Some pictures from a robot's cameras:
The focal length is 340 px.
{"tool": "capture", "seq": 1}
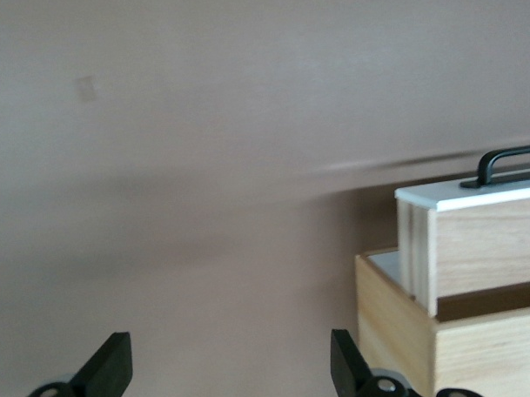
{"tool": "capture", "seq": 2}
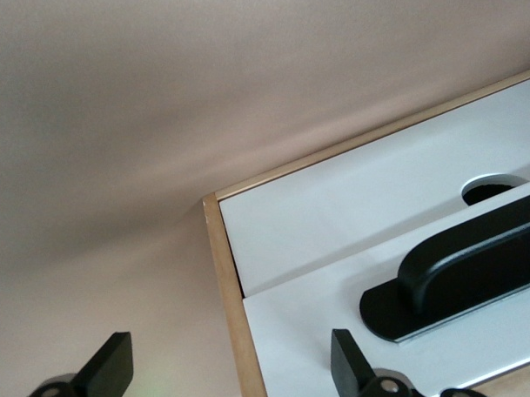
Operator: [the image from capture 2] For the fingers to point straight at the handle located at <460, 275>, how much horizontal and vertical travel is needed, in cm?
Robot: 10.8 centimeters right and 3.1 centimeters up
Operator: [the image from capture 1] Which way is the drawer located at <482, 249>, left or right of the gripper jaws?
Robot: Right
